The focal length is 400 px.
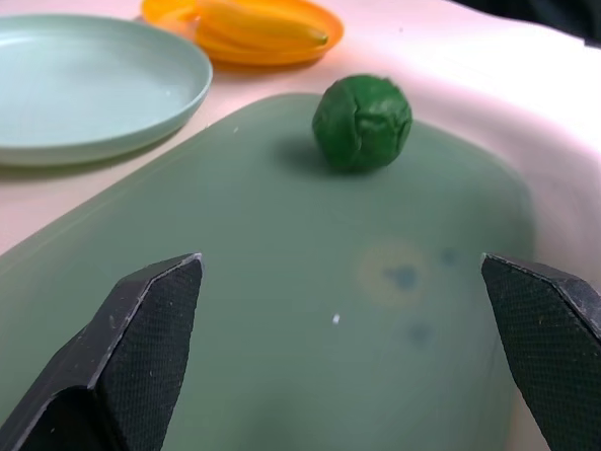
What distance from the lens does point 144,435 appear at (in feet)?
0.216

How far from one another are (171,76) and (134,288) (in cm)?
28.3

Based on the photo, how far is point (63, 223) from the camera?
0.197 metres

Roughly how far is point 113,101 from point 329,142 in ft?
0.530

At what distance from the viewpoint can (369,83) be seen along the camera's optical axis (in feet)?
0.750

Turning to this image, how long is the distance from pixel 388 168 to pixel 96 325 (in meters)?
0.220

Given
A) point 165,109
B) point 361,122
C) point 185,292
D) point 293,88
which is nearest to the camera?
point 185,292

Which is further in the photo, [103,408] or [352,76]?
[352,76]

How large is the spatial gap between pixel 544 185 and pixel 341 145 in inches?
6.10

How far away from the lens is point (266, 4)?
0.463m

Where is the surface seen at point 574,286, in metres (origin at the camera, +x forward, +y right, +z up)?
(0.071, 0.050, -0.011)

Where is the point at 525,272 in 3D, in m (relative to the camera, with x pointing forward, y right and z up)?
(0.082, 0.047, -0.010)

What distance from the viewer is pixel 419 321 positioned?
17.3cm

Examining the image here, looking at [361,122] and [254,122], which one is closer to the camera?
[361,122]

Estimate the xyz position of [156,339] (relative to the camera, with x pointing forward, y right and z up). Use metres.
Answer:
(0.073, -0.026, -0.021)

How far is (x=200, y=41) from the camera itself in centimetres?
35.7

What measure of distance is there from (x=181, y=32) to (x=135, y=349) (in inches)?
14.54

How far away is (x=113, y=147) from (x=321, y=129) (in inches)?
4.62

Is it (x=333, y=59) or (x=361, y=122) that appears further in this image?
(x=333, y=59)

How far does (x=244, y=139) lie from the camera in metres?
0.266

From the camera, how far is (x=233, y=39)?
1.196 ft

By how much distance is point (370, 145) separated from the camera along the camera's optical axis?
0.228m

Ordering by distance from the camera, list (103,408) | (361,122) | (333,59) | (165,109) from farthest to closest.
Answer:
(333,59) > (165,109) > (361,122) > (103,408)
